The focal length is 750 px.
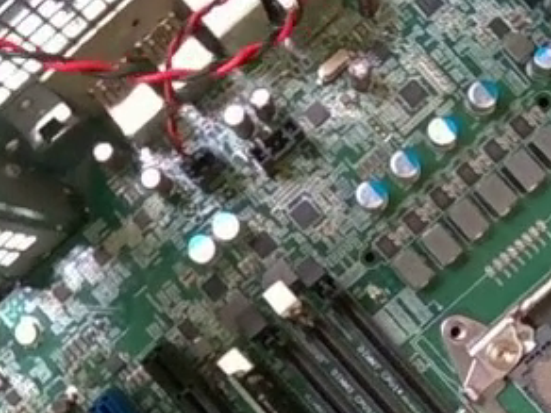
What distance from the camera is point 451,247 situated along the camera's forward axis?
20.1 centimetres

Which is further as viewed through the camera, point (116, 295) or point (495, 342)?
point (116, 295)

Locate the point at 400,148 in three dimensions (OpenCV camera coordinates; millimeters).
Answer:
(36, -17, 214)

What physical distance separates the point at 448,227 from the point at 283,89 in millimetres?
62

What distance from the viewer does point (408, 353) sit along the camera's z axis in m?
0.206

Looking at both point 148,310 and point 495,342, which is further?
point 148,310

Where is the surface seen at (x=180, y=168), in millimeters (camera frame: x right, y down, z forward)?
(-27, -10, 223)

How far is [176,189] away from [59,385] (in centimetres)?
6.7

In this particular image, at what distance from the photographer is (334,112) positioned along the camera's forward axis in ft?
0.717

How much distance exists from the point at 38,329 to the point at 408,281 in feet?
0.355

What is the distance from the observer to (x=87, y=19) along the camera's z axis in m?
0.190

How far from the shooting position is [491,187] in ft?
0.662

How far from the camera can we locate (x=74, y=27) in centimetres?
18.9

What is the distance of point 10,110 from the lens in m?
0.196

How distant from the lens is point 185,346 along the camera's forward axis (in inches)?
8.51

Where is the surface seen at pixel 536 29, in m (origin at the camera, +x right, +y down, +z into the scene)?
(0.075, -0.051, 0.213)

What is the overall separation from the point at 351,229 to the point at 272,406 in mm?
55

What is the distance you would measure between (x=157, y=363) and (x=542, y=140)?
123 mm

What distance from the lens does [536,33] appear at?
0.697 feet

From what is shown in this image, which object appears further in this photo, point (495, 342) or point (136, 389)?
point (136, 389)

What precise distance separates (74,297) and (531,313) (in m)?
0.132
